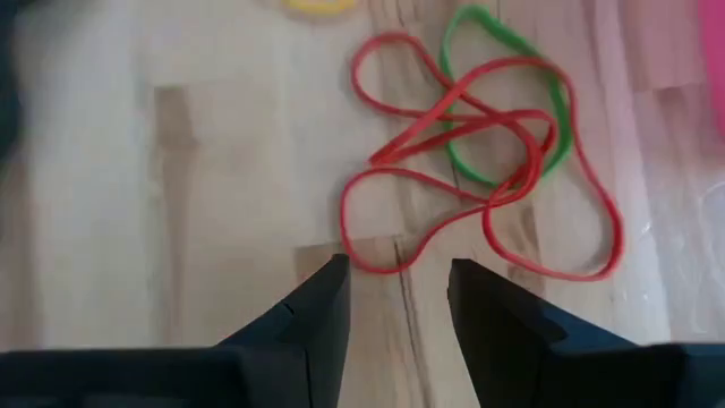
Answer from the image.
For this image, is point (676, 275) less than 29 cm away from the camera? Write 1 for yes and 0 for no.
1

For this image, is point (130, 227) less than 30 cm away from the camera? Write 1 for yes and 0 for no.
1

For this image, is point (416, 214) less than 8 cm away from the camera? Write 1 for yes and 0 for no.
0

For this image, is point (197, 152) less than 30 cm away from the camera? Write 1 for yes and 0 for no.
1

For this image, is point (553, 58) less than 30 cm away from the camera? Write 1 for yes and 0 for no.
1

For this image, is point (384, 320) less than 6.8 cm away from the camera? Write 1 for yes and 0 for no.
0

